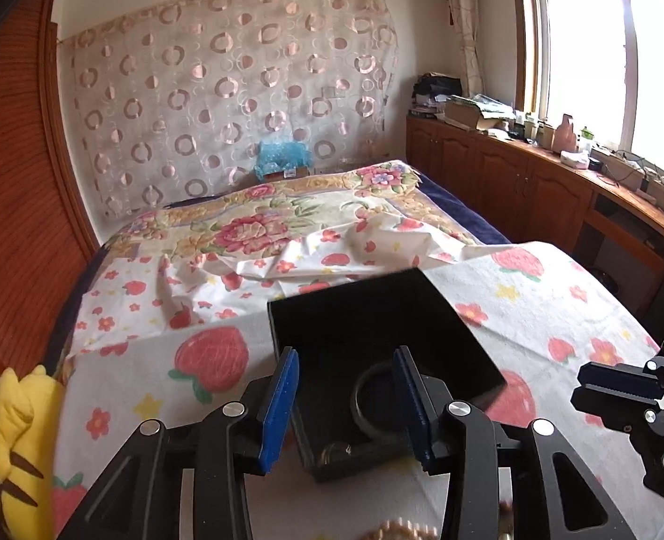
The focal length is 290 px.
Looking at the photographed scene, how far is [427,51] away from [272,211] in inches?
71.37

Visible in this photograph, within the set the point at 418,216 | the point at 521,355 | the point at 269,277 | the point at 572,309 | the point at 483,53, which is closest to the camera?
the point at 521,355

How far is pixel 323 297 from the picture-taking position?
0.22m

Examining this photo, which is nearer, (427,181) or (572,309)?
(572,309)

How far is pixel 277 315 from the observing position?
8.40 inches

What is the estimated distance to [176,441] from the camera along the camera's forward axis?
6.4 cm

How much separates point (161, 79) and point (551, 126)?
232.3 cm

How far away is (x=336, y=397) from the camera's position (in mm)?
200

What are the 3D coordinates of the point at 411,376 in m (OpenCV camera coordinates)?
(0.027, 0.037, 0.093)

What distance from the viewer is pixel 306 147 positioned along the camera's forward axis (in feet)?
6.14

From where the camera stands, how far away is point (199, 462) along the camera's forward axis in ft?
0.17

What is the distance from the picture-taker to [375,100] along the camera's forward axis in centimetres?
178.7

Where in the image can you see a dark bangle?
[371,408]

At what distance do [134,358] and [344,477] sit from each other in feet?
0.77

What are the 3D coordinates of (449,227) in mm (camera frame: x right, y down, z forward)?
(405, -150, 938)

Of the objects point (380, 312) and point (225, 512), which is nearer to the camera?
point (225, 512)

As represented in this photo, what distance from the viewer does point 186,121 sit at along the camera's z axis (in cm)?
151.8

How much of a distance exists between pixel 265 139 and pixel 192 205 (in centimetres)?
86.4

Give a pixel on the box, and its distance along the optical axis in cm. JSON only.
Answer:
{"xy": [375, 333], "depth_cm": 23.9}
